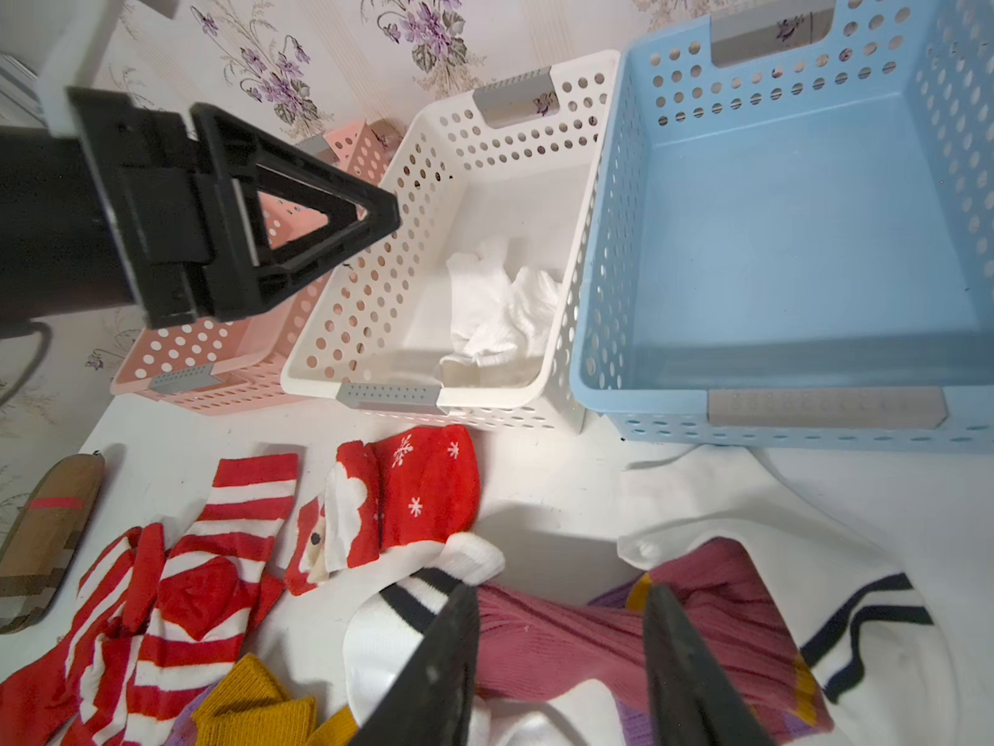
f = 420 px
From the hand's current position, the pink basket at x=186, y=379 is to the left.
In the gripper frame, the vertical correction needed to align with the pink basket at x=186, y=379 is 7.1 cm down.
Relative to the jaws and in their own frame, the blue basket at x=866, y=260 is 19.8 cm to the right, 2.7 cm up and 20.8 cm forward.
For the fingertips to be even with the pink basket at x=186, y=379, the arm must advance 23.8 cm.
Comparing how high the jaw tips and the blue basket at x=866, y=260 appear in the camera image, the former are lower.
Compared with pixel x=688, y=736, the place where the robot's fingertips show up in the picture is higher.
